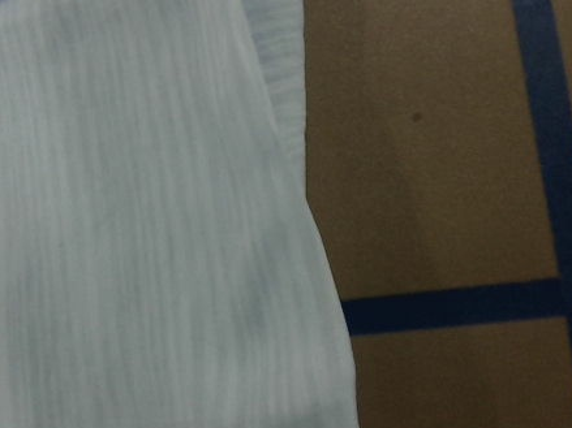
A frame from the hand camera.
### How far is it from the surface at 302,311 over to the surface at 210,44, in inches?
3.1 inches

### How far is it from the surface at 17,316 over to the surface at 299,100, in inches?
4.2 inches

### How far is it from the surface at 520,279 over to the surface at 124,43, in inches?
5.1 inches

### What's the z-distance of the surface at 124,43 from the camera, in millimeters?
174 millimeters

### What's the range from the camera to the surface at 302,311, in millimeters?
162 millimeters

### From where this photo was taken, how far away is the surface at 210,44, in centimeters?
16.6 centimeters

